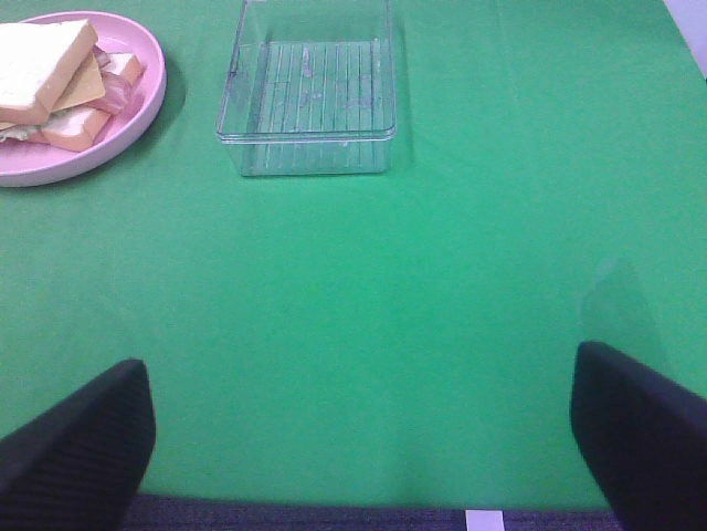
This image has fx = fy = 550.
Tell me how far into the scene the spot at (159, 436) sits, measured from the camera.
0.327 metres.

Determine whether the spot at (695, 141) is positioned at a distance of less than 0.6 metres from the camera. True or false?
True.

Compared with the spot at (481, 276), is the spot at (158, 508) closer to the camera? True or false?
True.

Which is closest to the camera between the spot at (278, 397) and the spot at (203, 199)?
The spot at (278, 397).

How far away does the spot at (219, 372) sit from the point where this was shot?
0.348 metres.

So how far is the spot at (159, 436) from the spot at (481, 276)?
0.227 metres.

